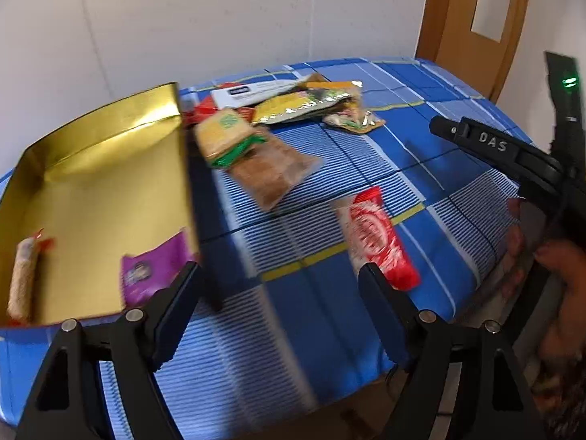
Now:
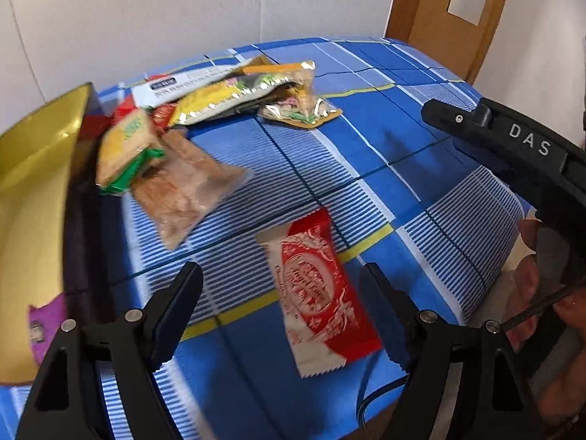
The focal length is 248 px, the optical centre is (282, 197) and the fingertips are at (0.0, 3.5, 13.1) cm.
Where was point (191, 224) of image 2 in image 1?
[282, 193]
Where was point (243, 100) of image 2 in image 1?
[313, 108]
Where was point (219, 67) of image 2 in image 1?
[283, 80]
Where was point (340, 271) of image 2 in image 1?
[390, 226]
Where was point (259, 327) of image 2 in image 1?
[333, 267]
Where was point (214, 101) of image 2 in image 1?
[291, 107]
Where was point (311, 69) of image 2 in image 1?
[359, 87]
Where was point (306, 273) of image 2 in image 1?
[367, 227]
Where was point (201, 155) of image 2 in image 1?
[286, 146]
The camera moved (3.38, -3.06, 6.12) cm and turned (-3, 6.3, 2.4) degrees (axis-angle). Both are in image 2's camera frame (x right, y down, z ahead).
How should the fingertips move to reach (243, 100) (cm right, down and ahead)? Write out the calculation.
Same point in image 1: (313, 108)
Lens distortion: too large to triangulate
Estimated depth ≈ 19.1 cm
Right of the camera ≈ -3.2 cm
Down from the camera ≈ -8.0 cm
Offset = (right, down, depth) - fingertips = (-3.2, -8.0, 19.1) - (0.0, 3.5, 13.1) = (-3.2, -11.5, 6.0) cm
Between the fingers? no
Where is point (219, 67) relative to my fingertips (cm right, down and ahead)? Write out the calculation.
Same point in image 1: (283, 80)
Lens distortion: too large to triangulate
Estimated depth ≈ 26.0 cm
Right of the camera ≈ -7.5 cm
Down from the camera ≈ -15.5 cm
Offset = (right, down, depth) - fingertips = (-7.5, -15.5, 26.0) - (0.0, 3.5, 13.1) = (-7.5, -19.0, 12.9) cm
Between the fingers? no
